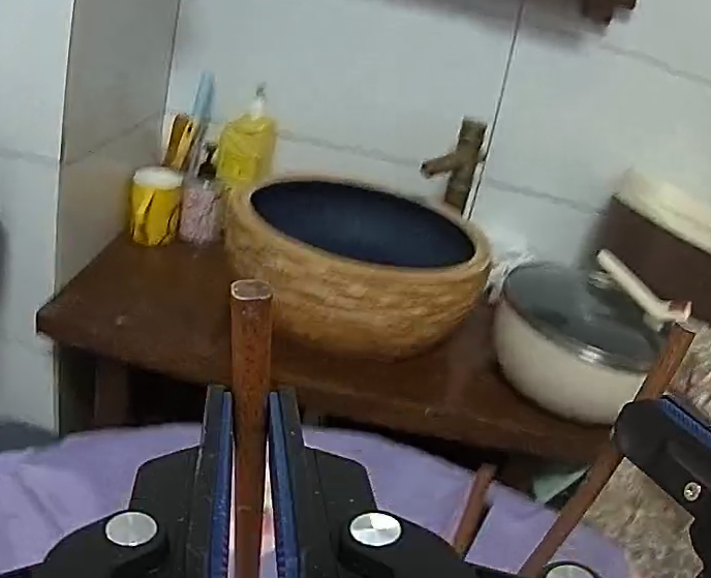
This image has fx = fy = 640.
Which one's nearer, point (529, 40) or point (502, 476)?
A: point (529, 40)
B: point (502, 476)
B
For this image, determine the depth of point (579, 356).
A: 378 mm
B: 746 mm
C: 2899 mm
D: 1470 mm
B
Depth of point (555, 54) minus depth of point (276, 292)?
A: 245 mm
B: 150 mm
A
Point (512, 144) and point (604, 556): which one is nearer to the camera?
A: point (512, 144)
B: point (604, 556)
B
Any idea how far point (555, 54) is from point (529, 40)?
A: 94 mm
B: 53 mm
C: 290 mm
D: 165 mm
B
